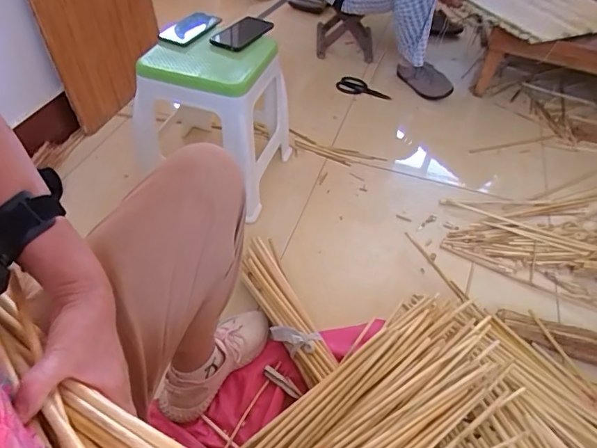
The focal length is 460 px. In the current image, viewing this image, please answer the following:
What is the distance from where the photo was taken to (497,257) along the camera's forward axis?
3.540ft

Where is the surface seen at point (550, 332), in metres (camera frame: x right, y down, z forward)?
(0.487, 0.209, 0.892)

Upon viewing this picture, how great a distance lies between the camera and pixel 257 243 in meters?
0.945

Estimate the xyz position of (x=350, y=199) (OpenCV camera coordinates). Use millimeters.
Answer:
(136, -65, 1205)

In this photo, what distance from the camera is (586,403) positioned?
804 mm

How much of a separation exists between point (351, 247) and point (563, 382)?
1.637 feet

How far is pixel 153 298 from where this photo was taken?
1.551 feet

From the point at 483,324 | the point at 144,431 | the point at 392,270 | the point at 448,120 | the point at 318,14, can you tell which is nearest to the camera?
the point at 144,431

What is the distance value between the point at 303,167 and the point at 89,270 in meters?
0.968

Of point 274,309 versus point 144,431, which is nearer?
point 144,431

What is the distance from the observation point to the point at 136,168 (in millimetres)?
1177

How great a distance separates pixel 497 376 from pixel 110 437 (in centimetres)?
66.5

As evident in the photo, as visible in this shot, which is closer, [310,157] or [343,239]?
[343,239]

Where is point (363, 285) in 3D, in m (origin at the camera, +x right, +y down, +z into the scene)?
(0.145, 0.137, 1.025)

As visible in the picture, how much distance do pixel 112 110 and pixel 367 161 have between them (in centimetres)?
75.8

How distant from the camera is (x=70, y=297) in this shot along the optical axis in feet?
1.243

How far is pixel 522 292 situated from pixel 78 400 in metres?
0.941

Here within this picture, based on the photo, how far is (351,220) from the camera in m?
1.143

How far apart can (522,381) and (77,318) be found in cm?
74.2

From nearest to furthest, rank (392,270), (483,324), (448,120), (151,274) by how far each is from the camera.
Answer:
(151,274) < (483,324) < (392,270) < (448,120)

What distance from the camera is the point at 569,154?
1384 millimetres

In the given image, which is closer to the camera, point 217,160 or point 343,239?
point 217,160

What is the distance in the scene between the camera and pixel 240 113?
947mm
